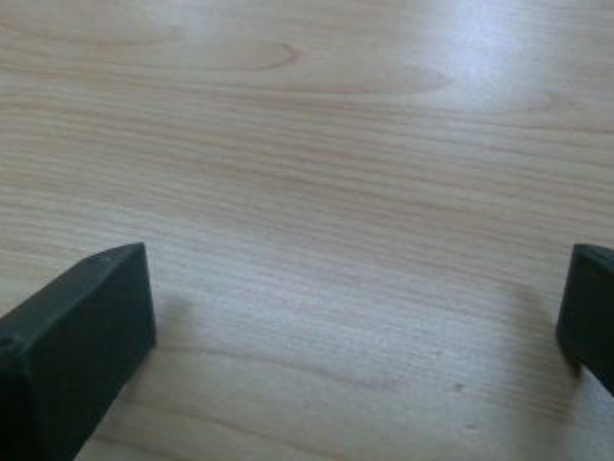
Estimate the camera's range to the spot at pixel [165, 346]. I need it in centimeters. Roughly 9.8 centimeters
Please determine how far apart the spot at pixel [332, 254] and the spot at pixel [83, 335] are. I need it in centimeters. Roughly 5.9 centimeters
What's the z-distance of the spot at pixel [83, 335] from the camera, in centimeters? Roughly 6.5 centimeters
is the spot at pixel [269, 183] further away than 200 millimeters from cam No
